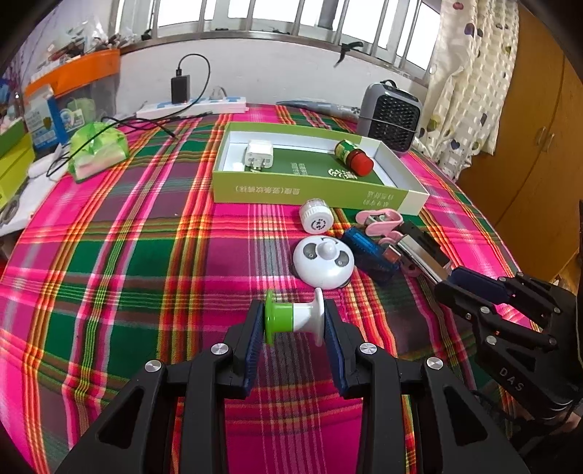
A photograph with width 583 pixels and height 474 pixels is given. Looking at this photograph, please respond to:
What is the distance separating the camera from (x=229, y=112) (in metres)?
0.407

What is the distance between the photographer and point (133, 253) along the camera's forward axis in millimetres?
151

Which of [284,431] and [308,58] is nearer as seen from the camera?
[284,431]

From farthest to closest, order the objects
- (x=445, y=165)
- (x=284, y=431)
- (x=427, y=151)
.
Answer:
(x=445, y=165), (x=427, y=151), (x=284, y=431)

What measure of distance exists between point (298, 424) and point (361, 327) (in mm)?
78

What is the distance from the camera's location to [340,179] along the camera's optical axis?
200mm

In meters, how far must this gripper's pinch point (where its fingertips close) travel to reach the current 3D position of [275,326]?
0.030

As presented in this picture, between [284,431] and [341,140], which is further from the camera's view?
[341,140]

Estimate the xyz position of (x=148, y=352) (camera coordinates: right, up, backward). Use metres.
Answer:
(-0.088, -0.064, -0.108)

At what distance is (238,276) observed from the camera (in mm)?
157

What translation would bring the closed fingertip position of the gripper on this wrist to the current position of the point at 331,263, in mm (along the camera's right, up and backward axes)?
(29, 24, -25)

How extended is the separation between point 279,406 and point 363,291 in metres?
0.104

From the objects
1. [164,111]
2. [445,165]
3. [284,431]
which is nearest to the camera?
[284,431]

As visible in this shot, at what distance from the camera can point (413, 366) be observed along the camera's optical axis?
66mm

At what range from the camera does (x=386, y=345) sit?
13.6cm

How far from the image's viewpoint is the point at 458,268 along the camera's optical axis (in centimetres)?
15.2

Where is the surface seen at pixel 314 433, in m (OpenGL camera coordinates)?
(0.013, -0.104, -0.094)

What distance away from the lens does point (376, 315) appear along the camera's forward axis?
0.499 feet

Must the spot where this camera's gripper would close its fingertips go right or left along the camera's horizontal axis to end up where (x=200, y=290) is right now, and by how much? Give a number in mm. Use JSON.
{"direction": "left", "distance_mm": 62}

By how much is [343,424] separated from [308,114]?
57.3 cm

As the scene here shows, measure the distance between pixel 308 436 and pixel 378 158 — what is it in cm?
36.9

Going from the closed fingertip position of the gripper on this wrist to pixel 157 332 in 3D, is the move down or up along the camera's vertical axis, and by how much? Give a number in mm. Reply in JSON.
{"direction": "down", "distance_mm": 19}

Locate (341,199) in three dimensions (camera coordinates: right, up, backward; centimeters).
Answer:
(5.2, 4.9, -21.9)

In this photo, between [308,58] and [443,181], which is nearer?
[443,181]

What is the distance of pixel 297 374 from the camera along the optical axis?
11.8 centimetres

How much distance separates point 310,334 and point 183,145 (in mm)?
301

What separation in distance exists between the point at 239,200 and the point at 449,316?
8.79 inches
